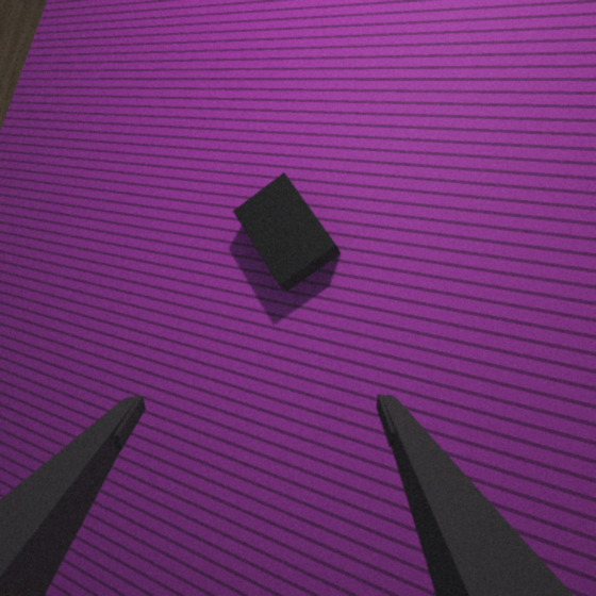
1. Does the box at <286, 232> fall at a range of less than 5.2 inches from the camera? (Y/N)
N
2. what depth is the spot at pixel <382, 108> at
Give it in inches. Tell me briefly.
13.4 inches.
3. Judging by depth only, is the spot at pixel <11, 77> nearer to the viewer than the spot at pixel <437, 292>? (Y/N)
N
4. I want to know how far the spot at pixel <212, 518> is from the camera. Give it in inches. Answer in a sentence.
I'd say 12.5 inches.
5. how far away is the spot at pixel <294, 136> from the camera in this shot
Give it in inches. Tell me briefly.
Close to 14.3 inches.
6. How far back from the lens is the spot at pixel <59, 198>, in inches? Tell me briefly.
Approximately 17.5 inches.
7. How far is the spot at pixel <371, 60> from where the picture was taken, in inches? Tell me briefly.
13.9 inches.
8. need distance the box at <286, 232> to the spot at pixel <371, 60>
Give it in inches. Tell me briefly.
Roughly 8.3 inches.
